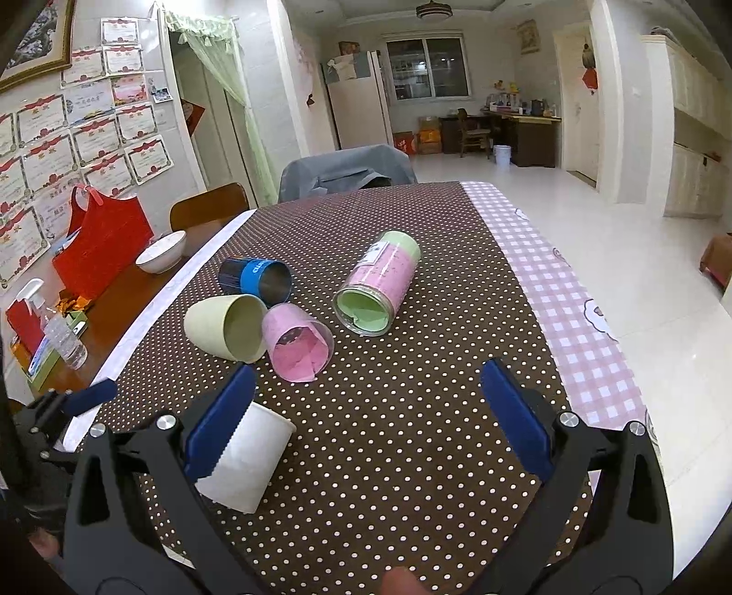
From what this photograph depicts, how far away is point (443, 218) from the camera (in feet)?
1.732

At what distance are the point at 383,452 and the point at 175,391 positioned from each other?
0.266m

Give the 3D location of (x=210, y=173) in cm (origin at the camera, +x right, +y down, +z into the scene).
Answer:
(-137.7, -96.5, 208.9)

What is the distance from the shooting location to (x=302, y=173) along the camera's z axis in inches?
38.55

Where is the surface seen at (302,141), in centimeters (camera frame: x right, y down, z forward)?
(-54.6, -120.0, 213.9)

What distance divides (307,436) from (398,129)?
16.628ft

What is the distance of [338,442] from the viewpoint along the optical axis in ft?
0.707

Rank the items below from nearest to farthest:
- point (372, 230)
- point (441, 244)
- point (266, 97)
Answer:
point (441, 244), point (372, 230), point (266, 97)

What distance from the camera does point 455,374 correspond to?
25.1cm

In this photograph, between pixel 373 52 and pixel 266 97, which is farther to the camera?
pixel 373 52

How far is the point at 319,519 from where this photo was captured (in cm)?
15.8

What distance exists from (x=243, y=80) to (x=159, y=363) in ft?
7.895

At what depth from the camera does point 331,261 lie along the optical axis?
0.468 metres

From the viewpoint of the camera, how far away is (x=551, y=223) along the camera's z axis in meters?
1.902

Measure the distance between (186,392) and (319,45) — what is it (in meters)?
4.279

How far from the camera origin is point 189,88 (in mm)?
1616

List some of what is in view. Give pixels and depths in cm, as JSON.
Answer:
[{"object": "white cup", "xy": [245, 462], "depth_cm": 16.1}]

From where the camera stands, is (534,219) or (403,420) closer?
(403,420)
